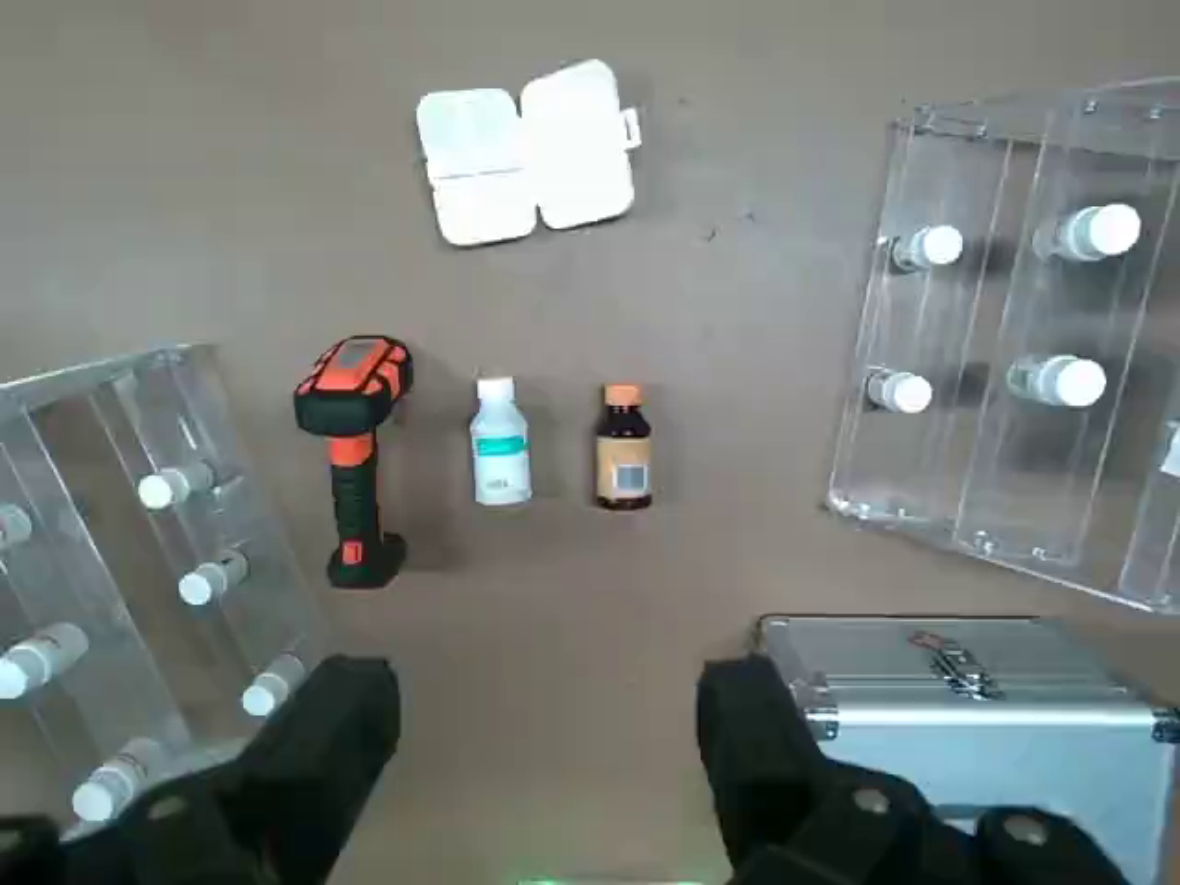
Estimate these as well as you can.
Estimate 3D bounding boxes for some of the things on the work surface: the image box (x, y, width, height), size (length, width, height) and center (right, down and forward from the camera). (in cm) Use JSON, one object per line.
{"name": "black orange handheld scanner", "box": [293, 336, 120, 252], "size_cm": [18.7, 6.6, 9.2], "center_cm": [-17.8, 1.3, 55.8]}
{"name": "brown glass bottle", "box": [596, 384, 57, 127], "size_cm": [9.7, 4.0, 4.2], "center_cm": [2.6, 0.1, 57.3]}

